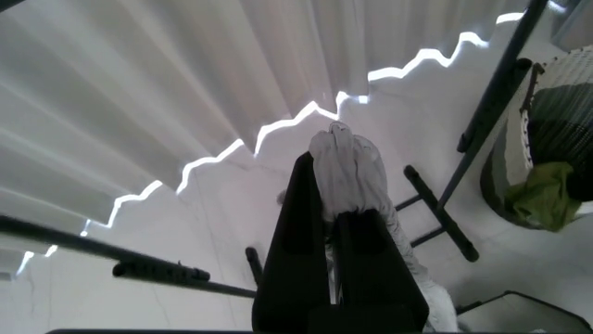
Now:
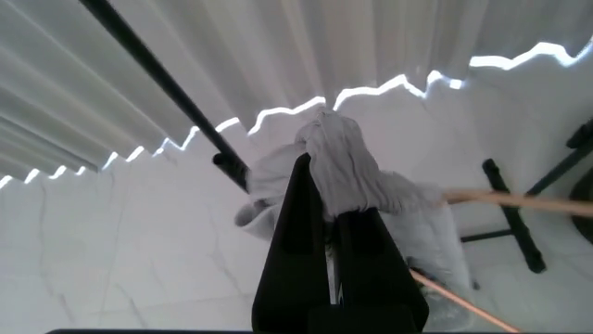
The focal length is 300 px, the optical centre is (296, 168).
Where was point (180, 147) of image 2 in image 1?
[105, 224]
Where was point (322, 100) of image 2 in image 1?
[242, 142]
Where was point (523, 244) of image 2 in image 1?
[456, 237]
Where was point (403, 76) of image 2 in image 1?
[314, 103]
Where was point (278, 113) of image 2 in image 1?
[203, 164]
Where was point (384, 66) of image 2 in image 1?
[293, 97]
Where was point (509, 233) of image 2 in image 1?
[442, 230]
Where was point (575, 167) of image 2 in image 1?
[478, 154]
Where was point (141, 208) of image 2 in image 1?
[73, 306]
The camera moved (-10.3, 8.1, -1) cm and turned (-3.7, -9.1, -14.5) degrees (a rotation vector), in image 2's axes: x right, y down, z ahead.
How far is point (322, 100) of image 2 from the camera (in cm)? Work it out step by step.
Same point in image 1: (242, 142)
Lens distortion: small
With the camera's turn undone = (242, 142) rotated by (3.7, 9.1, 14.5) degrees = (300, 116)
Shift in x = 300 - 322 = -22 px
Pixels from centre = 300 - 296 = 4 px
Depth = (focal length * move right - pixels from centre * move ahead) / shift = (300 * (-10.3) - 4 * (-1)) / (-22) = (-3090 - (-4)) / (-22) = -3086 / (-22) = 140.3 cm
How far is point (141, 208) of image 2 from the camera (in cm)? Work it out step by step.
Same point in image 1: (73, 306)
Lens distortion: too large to triangulate
Depth: about 150.7 cm
